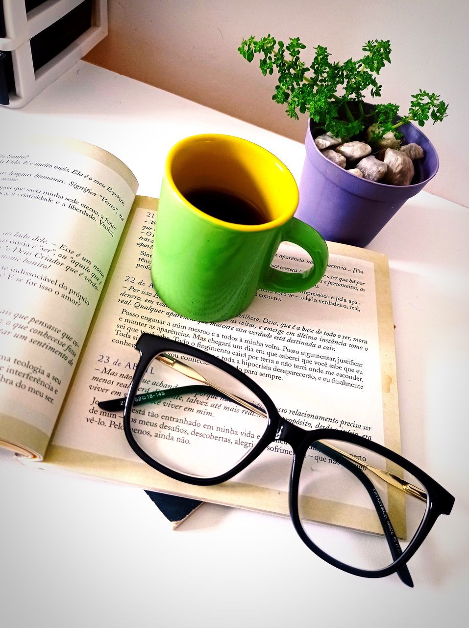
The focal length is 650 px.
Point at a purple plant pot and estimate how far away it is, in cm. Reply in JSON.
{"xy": [354, 194], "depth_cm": 30.9}
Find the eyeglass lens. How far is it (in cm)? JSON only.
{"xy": [195, 416], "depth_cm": 27.1}
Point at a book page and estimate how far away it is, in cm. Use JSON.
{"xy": [263, 343], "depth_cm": 29.8}
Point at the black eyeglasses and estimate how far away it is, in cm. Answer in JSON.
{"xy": [324, 466], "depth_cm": 27.0}
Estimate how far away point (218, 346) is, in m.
0.292
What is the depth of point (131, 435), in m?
0.254
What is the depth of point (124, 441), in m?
0.260
